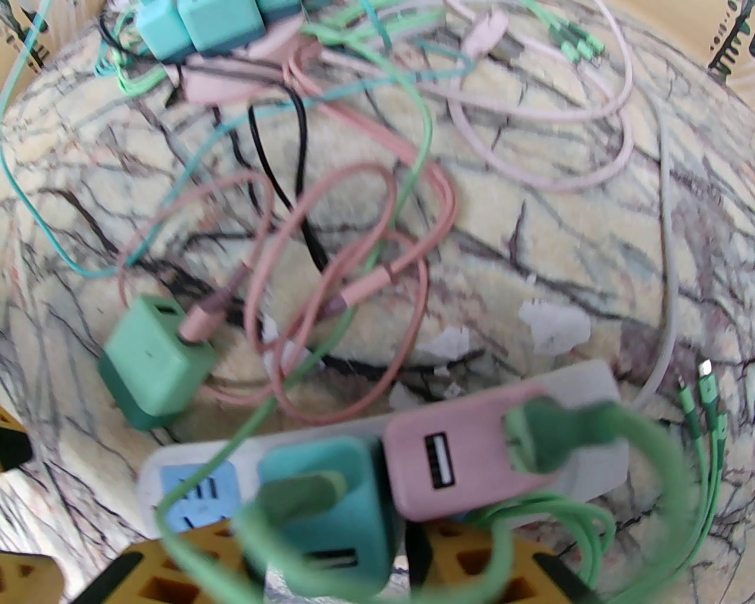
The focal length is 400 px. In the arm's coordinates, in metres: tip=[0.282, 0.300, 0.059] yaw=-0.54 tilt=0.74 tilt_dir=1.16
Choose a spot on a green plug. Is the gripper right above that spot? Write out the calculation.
Green plug: pixel (544, 433)
Spot straight below the gripper: (349, 502)
Error right in the picture ≈ 0.041 m
Error up in the picture ≈ 0.017 m
Picture right, in the arm's axes = (cos(yaw), sin(yaw)) = (cos(-0.54), sin(-0.54)) = (0.858, -0.514)
Picture up, in the arm's axes = (-sin(yaw), cos(yaw)) = (0.514, 0.858)
Move = error right × picture right + error up × picture up = 0.041 × (0.858, -0.514) + 0.017 × (0.514, 0.858) = (0.044, -0.006) m
Target = tip + move = (0.282, 0.300) + (0.044, -0.006) = (0.326, 0.294) m
Length of the move = √(0.044² + (-0.006)²) = 0.044 m
Lined up (within 0.02 m)? 0.044 ≥ 0.02, so no
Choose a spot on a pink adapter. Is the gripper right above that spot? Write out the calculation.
Pink adapter: pixel (449, 460)
Spot straight below the gripper: (349, 502)
Error right in the picture ≈ 0.023 m
Error up in the picture ≈ 0.013 m
Picture right, in the arm's axes = (cos(yaw), sin(yaw)) = (cos(-0.54), sin(-0.54)) = (0.858, -0.514)
Picture up, in the arm's axes = (-sin(yaw), cos(yaw)) = (0.514, 0.858)
Move = error right × picture right + error up × picture up = 0.023 × (0.858, -0.514) + 0.013 × (0.514, 0.858) = (0.026, -0.001) m
Target = tip + move = (0.282, 0.300) + (0.026, -0.001) = (0.308, 0.299) m
Length of the move = √(0.026² + (-0.001)²) = 0.026 m
Lined up (within 0.02 m)? 0.026 ≥ 0.02, so no
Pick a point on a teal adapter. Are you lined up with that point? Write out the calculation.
Teal adapter: pixel (150, 372)
Spot straight below the gripper: (349, 502)
Error right in the picture ≈ -0.080 m
Error up in the picture ≈ 0.036 m
Picture right, in the arm's axes = (cos(yaw), sin(yaw)) = (cos(-0.54), sin(-0.54)) = (0.858, -0.514)
Picture up, in the arm's axes = (-sin(yaw), cos(yaw)) = (0.514, 0.858)
Move = error right × picture right + error up × picture up = -0.080 × (0.858, -0.514) + 0.036 × (0.514, 0.858) = (-0.050, 0.072) m
Target = tip + move = (0.282, 0.300) + (-0.050, 0.072) = (0.232, 0.372) m
Length of the move = √((-0.050)² + 0.072²) = 0.088 m
Lined up (within 0.02 m)? 0.088 ≥ 0.02, so no
